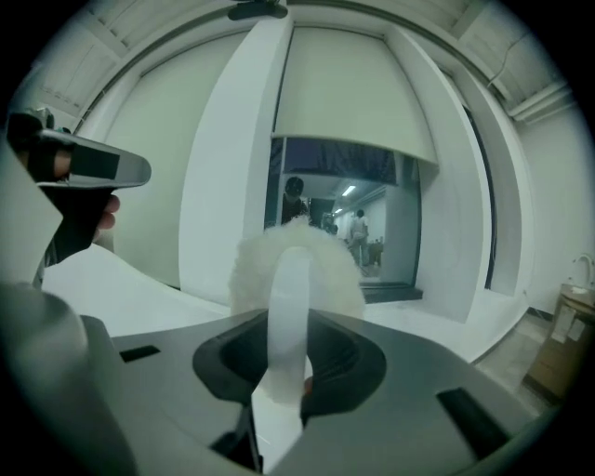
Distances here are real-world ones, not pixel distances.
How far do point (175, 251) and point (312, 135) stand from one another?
2.595 ft

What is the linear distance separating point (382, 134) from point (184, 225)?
87.3 centimetres

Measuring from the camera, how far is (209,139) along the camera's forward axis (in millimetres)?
365

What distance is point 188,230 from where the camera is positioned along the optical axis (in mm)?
367

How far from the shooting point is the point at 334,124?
49.6 cm

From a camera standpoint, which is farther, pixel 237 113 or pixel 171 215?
pixel 171 215

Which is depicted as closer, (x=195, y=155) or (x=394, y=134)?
(x=195, y=155)

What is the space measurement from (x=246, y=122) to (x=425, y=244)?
3.279 ft

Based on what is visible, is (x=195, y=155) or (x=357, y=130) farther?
(x=357, y=130)

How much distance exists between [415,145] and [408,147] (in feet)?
0.184

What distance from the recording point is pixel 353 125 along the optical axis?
49.8 centimetres

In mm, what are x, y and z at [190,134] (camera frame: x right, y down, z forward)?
(-555, -544, 515)

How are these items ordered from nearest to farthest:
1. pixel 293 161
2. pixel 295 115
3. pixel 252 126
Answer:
pixel 252 126 → pixel 295 115 → pixel 293 161

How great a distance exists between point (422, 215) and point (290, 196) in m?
0.772

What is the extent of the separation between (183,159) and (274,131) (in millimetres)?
469

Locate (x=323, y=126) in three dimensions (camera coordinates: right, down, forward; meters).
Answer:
(0.112, -0.478, 0.495)

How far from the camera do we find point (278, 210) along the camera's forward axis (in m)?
0.730

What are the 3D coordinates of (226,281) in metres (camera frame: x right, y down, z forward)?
(-0.202, 0.118, 0.365)

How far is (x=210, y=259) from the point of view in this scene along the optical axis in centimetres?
36.5

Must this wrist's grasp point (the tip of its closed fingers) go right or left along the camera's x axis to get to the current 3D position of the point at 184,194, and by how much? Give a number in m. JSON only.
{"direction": "left", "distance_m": 0.354}

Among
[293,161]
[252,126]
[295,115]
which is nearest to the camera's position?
[252,126]

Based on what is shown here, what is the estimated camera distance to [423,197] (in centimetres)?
63.1

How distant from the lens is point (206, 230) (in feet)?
1.199

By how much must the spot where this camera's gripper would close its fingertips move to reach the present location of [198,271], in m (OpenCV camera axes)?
(-0.291, 0.041, 0.260)

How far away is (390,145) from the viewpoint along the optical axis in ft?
1.626

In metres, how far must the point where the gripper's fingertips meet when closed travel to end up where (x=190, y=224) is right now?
0.425
